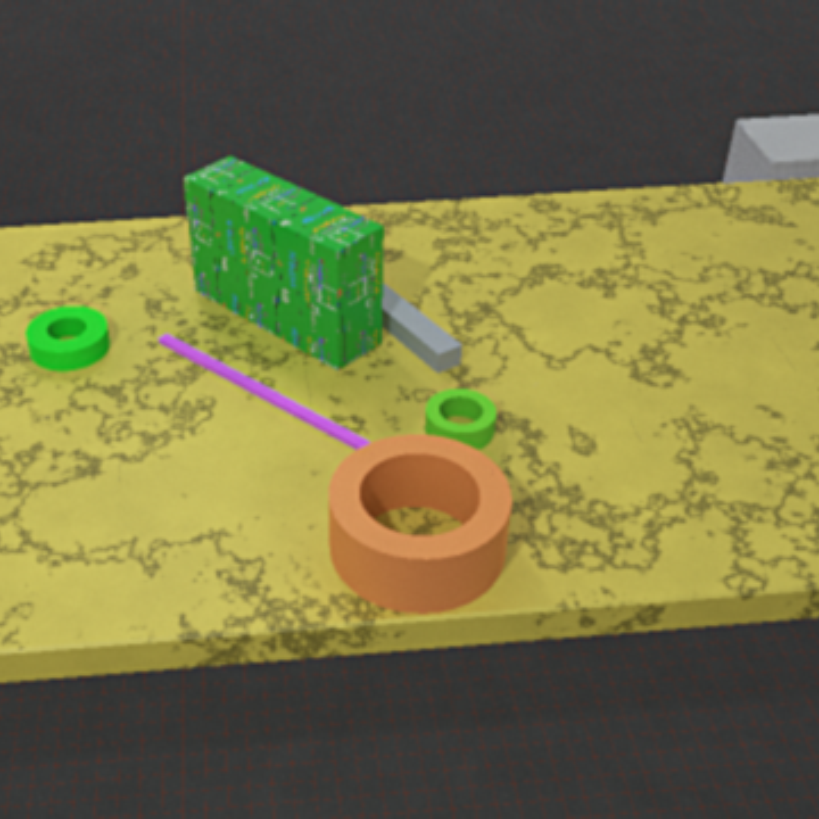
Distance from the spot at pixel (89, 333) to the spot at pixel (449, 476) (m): 0.329m
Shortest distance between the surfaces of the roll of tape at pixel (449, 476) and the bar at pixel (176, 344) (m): 0.019m
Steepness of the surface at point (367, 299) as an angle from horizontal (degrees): 90 deg
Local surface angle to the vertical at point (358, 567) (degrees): 0 deg
